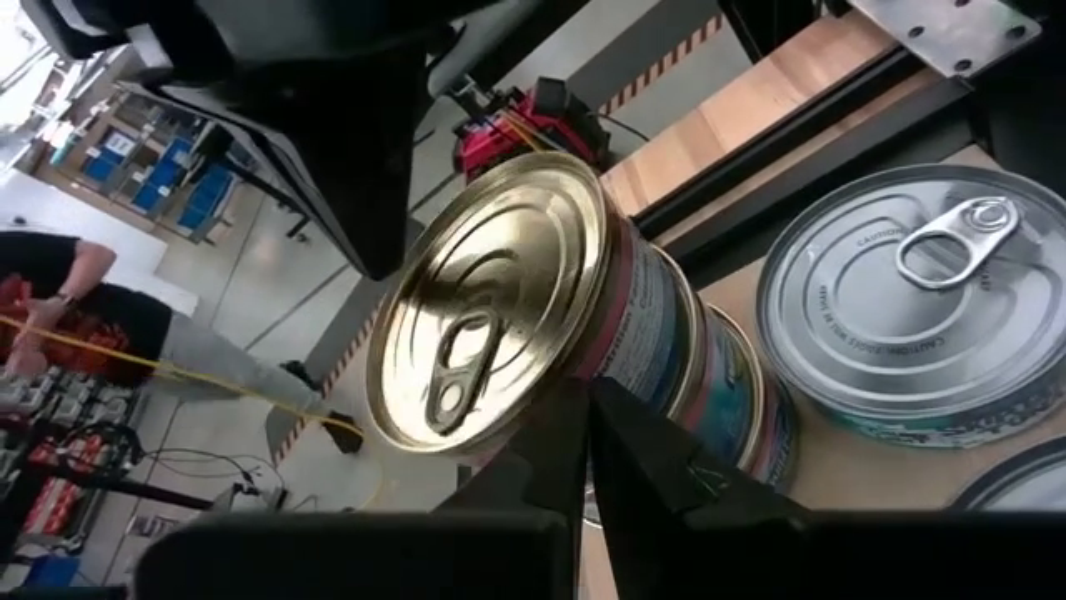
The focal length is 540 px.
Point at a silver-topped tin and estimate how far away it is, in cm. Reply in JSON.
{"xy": [941, 300], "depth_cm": 14.8}
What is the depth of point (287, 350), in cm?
324.3
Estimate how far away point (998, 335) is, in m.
0.137
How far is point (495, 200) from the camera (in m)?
0.151
